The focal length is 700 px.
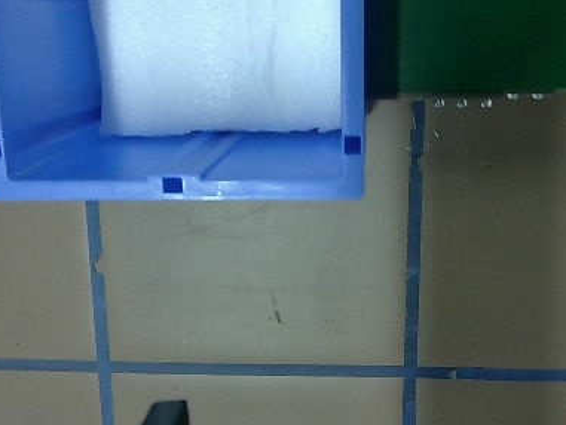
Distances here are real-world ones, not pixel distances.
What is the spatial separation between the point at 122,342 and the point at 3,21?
0.278m

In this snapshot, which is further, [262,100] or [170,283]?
[170,283]

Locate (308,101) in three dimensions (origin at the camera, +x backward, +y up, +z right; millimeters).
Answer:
(-461, 74, 17)

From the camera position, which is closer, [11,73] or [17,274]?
[11,73]

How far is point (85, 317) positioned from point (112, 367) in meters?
0.047

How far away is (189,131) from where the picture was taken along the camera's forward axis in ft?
1.576

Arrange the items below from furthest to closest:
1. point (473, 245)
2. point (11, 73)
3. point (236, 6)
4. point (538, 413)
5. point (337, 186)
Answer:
1. point (538, 413)
2. point (473, 245)
3. point (236, 6)
4. point (11, 73)
5. point (337, 186)

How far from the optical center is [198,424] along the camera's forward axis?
582 millimetres

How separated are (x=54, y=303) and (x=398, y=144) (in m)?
0.297

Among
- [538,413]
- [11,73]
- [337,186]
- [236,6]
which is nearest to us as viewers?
[337,186]

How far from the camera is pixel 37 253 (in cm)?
55.8

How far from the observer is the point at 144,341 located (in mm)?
568

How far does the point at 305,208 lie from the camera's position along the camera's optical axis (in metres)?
0.519

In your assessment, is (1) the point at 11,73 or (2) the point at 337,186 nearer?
(2) the point at 337,186

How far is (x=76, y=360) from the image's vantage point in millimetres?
582

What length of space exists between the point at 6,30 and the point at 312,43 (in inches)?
7.10

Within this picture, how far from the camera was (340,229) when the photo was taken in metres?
0.521

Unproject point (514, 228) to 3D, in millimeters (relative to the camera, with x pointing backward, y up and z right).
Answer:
(-503, -12, 171)

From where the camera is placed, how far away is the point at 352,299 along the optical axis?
53.6 centimetres

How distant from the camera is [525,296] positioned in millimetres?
517

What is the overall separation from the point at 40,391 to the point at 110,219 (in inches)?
6.37

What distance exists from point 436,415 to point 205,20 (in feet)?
1.148

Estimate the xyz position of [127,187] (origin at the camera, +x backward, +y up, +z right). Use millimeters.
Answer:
(-384, 14, -83)
